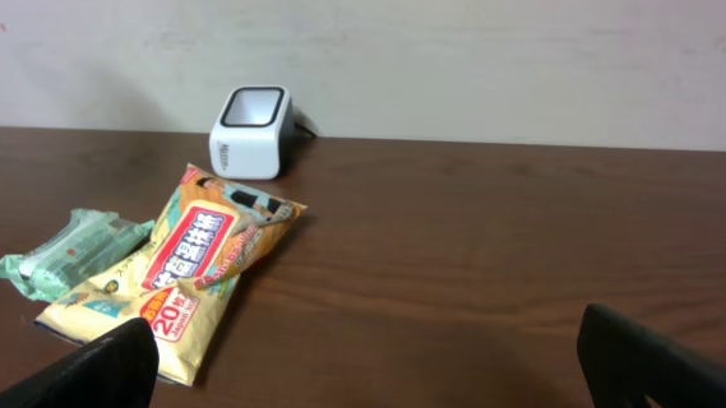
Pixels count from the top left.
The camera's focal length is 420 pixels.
<question>Where along the depth axis is point (466, 29), counting from the camera in cm? Digits only.</question>
<answer>51.5</answer>
<question>Farther one, point (402, 295) or point (411, 221)?</question>
<answer>point (411, 221)</answer>
<question>Estimate how far from the lens point (676, 162) is. (in cm) Digits only.</question>
<answer>51.7</answer>
<question>Give the depth of point (673, 237) relative to the camera. (in cm) Digits only.</question>
<answer>38.9</answer>
<question>How distant is point (673, 237) from point (402, 295) in cm? Digits only.</question>
<answer>26.8</answer>
<question>Please compute the straight-line distance between point (411, 221) and point (177, 246). (in cm) Digits only.</question>
<answer>22.2</answer>
<question>Camera-to-point (177, 246) range in cm? Digits only.</question>
<answer>32.8</answer>
<question>Next, the distance between point (466, 29) and point (1, 360). (in cm) Digits only.</question>
<answer>55.7</answer>
